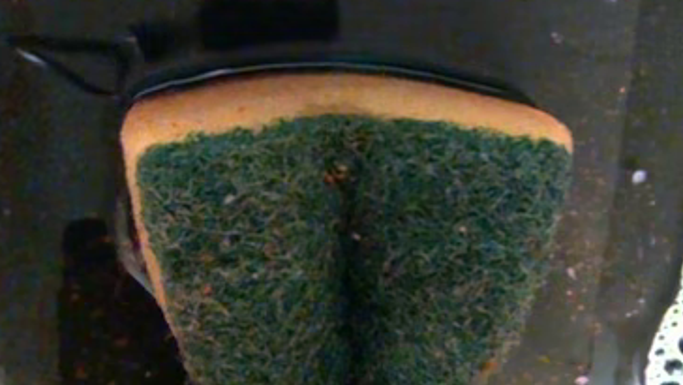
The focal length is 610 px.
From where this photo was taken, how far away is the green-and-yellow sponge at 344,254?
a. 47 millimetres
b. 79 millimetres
b.
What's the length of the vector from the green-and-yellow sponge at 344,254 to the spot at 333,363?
14 millimetres
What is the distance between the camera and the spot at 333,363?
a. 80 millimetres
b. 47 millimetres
a.
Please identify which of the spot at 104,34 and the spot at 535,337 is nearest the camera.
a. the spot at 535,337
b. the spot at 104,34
b.
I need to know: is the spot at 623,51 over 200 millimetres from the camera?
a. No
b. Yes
a.
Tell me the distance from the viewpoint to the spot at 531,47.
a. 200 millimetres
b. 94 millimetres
b.
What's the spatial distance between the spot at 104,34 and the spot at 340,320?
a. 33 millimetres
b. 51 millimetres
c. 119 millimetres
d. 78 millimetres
b.
